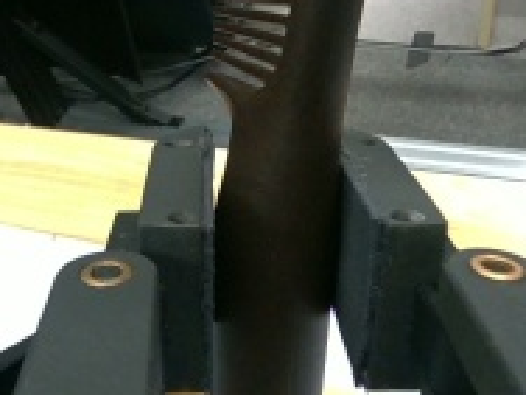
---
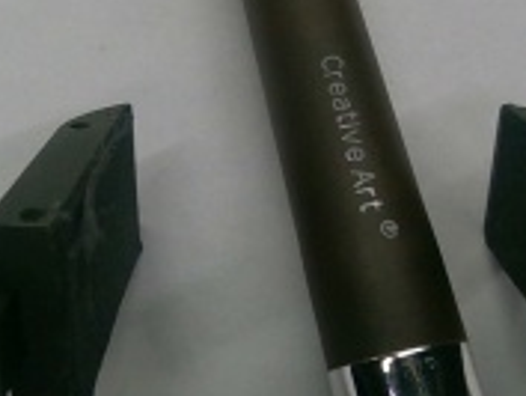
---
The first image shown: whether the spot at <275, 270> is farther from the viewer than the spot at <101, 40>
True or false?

false

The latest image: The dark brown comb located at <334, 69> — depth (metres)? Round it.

The dark brown comb located at <334, 69> appears at a camera distance of 0.1 meters.

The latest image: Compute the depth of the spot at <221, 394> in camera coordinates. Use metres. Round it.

The spot at <221, 394> lies at roughly 0.1 meters from the camera.

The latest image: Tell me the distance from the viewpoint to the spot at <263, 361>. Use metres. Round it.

The spot at <263, 361> is at a depth of 0.1 meters.

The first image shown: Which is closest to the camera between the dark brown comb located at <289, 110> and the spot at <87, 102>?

Comparing how far the dark brown comb located at <289, 110> and the spot at <87, 102> are from the camera, the nearer is the dark brown comb located at <289, 110>.

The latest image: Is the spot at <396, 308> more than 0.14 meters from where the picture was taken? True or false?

false

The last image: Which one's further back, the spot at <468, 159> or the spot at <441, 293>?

From the camera's viewpoint, the farther of the spot at <468, 159> and the spot at <441, 293> is the spot at <468, 159>.

